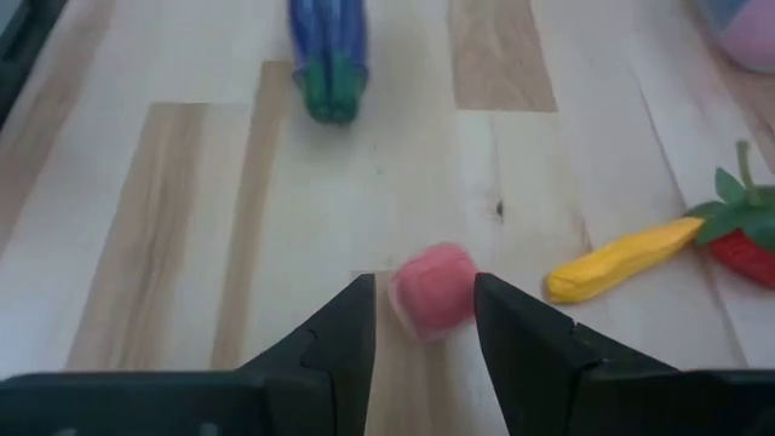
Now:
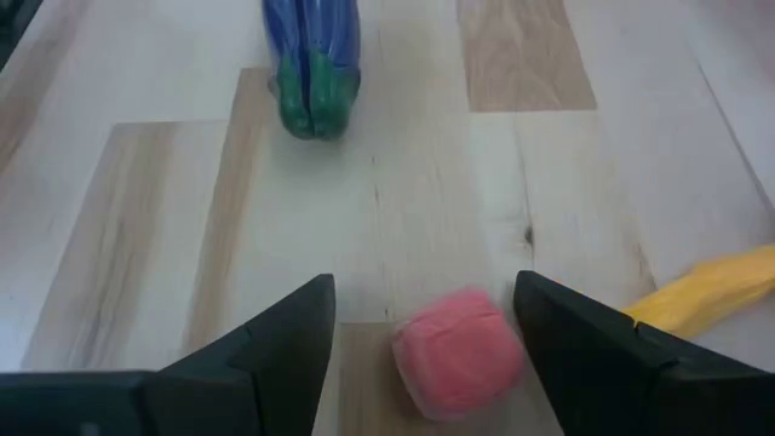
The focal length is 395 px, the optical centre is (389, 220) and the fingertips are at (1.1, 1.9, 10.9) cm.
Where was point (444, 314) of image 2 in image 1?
[431, 258]
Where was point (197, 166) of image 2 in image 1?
[228, 142]
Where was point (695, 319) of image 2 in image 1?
[619, 270]
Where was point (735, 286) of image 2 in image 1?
[650, 248]
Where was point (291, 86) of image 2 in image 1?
[316, 80]
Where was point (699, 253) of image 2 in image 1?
[624, 225]
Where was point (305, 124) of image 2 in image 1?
[326, 112]
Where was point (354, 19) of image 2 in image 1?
[365, 27]
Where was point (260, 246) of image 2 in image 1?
[285, 213]
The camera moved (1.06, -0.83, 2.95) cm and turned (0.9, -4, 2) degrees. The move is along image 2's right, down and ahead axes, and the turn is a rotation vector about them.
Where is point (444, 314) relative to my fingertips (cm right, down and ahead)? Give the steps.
Match in image 1: (431, 258)
Lens distortion: small
Without the rotation = (431, 258) rotated by (-0.9, 4, -2) degrees = (461, 263)
Parallax in y = 263 - 314 = -51 px
Pixels from centre = 263 - 220 = 43 px
Depth = (focal length · move down - pixels from centre · move ahead) / parallax = (395 · (-0.83) - 43 · 2.95) / (-51) = (-327.85 - 126.85) / (-51) = -454.7 / (-51) = 8.9 cm
Right of the camera = (x - centre x) · depth / focal length = (444 - 389) · 8.9 / 395 = 1.2 cm
Down from the camera = (y - centre y) · depth / focal length = (314 - 220) · 8.9 / 395 = 2.1 cm
Offset = (right, down, depth) - fingertips = (1.2, 2.1, 8.9) - (1.1, 1.9, 10.9) = (0.1, 0.2, -2.0) cm
Is that point where the fingertips would close? yes
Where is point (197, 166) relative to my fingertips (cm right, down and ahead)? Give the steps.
Match in image 1: (228, 142)
Lens distortion: small
Without the rotation = (228, 142) rotated by (-0.9, 4, -2) degrees = (257, 155)
Parallax in x = 257 - 197 = 60 px
Pixels from centre = 257 - 389 = -132 px
Depth = (focal length · move right - pixels from centre · move ahead) / parallax = (395 · 1.06 - (-132) · 2.95) / 60 = (418.7 - (-389.4)) / 60 = 808.1 / 60 = 13.5 cm
Right of the camera = (x - centre x) · depth / focal length = (197 - 389) · 13.5 / 395 = -6.6 cm
Down from the camera = (y - centre y) · depth / focal length = (166 - 220) · 13.5 / 395 = -1.8 cm
Offset = (right, down, depth) - fingertips = (-6.6, -1.8, 13.5) - (1.1, 1.9, 10.9) = (-7.7, -3.7, 2.6) cm
Is that point where the fingertips would close? no
